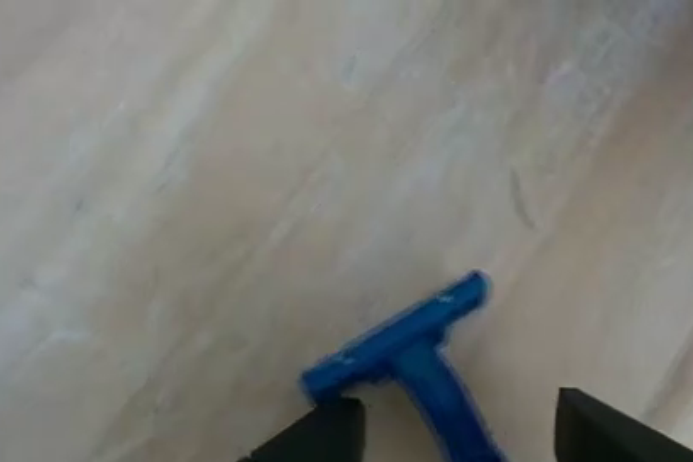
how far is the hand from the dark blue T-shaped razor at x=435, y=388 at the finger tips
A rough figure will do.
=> Approx. 0.02 m
